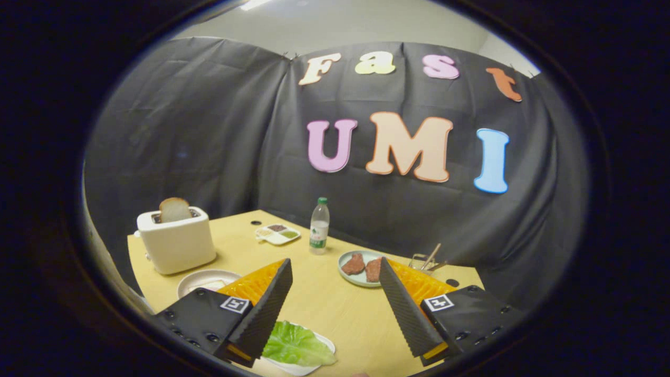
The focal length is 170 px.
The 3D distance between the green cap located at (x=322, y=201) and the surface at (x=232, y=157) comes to 0.742 meters.
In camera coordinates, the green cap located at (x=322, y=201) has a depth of 0.562 meters.
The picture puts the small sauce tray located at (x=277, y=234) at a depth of 0.649 meters.
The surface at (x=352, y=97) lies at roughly 0.764 meters from the camera.
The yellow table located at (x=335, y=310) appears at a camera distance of 0.307 meters.
